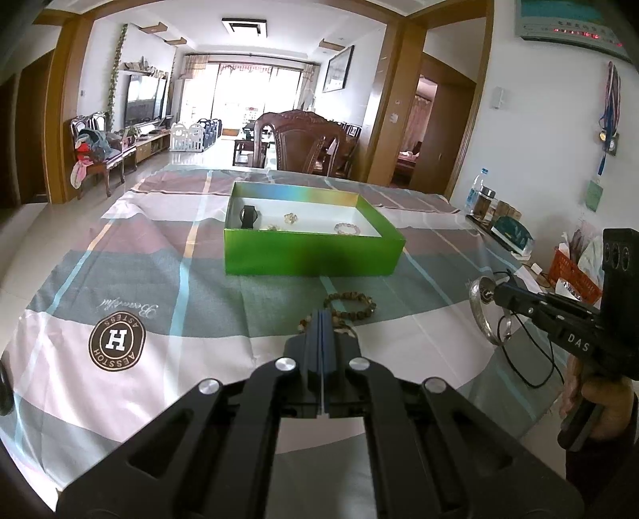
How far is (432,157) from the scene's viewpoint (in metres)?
3.018

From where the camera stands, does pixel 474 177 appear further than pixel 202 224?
Yes

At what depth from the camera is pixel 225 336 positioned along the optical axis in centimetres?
24.3

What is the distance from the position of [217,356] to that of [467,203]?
1220 mm

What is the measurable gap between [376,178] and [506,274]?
2.077 metres

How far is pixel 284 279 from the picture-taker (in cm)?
34.9

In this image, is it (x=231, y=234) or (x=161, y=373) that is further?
(x=231, y=234)

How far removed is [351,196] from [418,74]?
7.634 feet

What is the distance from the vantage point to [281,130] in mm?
1045

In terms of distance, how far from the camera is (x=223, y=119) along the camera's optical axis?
488.6cm

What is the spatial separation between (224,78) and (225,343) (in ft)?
20.541

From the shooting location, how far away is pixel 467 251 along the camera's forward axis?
0.591m

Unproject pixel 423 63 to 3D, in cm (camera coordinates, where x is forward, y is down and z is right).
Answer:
(210.3, -228.9, 125.3)

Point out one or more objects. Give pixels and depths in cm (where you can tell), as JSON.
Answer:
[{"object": "green box", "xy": [312, 256], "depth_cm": 34.6}, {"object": "brown bead bracelet", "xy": [352, 306]}, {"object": "pale bead bracelet", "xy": [346, 229]}, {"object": "black watch", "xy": [249, 218], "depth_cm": 41.2}, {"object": "orange basket", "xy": [571, 272]}, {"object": "wooden chair", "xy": [304, 144], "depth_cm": 109.8}]

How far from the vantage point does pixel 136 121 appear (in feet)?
9.811

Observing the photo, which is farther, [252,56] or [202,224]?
[252,56]

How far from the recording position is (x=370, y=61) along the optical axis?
2.425m

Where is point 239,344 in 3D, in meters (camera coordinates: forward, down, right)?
(0.240, 0.098, -0.086)
